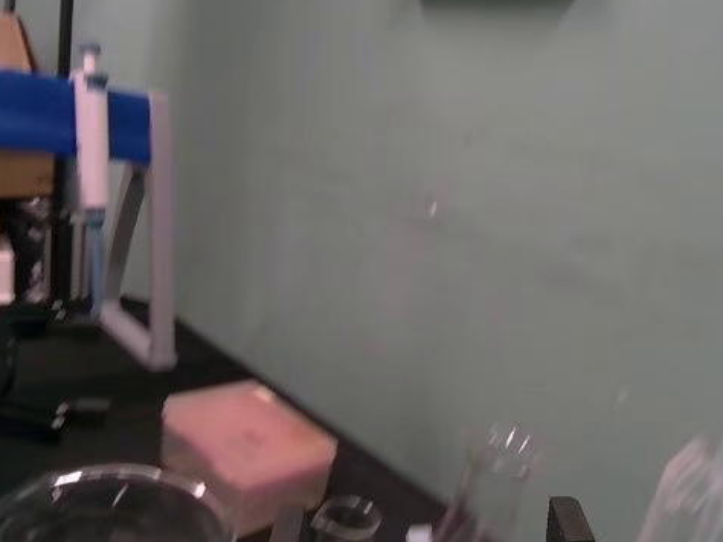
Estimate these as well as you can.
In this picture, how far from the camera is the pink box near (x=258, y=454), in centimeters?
43.2 cm
